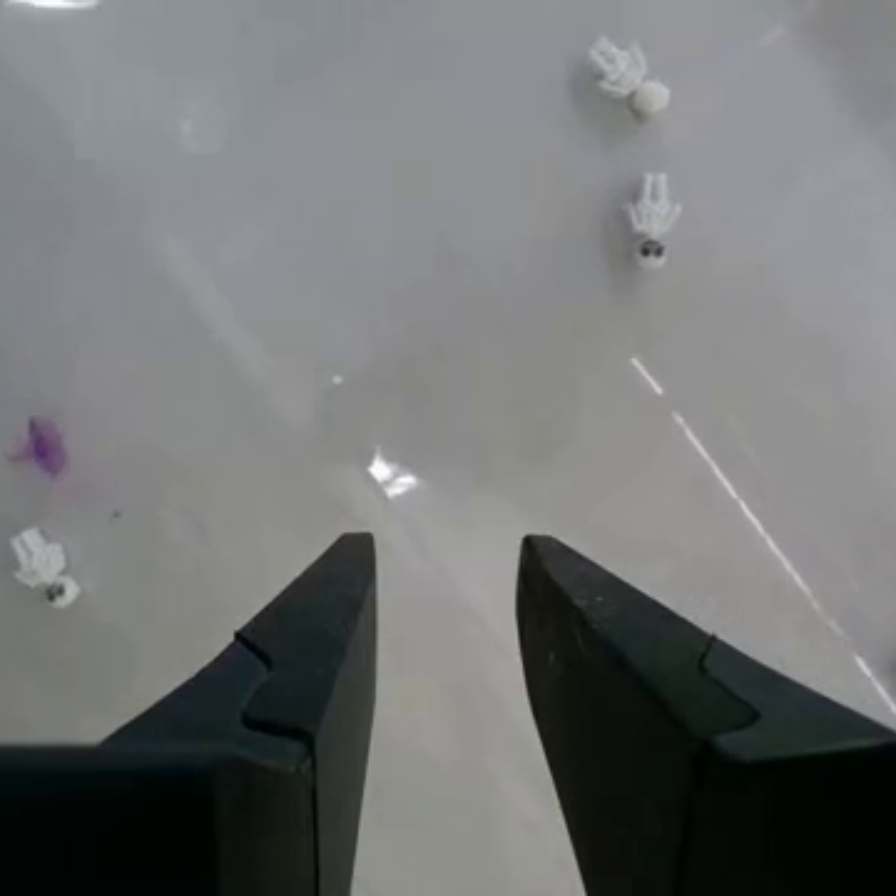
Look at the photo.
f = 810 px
How far is the small white trinket at <41, 558> from where the fingertips are? A rough figure will do. Answer in a sentence.
Answer: That's about 262 millimeters.
